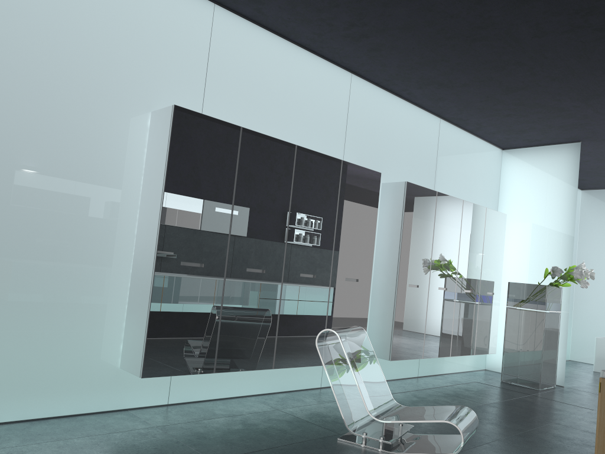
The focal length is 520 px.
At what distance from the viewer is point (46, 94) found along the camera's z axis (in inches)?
157

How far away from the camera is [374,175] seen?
6067 mm

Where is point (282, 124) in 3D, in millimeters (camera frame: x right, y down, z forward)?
(-218, -1219, 5603)

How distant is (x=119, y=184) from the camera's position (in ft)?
14.4

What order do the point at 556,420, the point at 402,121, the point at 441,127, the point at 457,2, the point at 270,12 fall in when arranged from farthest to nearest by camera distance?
the point at 441,127 > the point at 402,121 > the point at 556,420 > the point at 270,12 > the point at 457,2

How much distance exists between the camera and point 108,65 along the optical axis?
430 cm

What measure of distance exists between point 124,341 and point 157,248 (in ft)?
2.89

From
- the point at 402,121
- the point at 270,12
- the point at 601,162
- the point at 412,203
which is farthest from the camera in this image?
the point at 601,162

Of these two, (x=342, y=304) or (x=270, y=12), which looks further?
(x=342, y=304)

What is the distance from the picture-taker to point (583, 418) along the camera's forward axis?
595cm

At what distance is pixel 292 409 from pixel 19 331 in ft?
8.19

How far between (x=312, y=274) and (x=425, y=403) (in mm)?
2011

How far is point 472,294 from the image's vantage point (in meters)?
7.68

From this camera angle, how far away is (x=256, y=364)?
493 cm

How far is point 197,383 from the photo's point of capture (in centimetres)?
495

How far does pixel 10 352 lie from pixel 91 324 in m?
0.61

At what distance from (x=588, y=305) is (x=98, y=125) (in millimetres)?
10805

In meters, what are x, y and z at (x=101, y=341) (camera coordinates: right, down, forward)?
(-1.65, 0.85, 4.31)

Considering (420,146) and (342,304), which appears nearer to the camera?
(342,304)

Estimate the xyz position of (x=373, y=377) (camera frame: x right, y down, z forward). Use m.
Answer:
(0.61, 1.20, 4.53)

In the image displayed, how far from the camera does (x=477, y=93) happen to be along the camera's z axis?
6.61 metres

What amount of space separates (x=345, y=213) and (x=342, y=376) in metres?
1.90

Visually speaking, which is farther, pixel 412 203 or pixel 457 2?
pixel 412 203
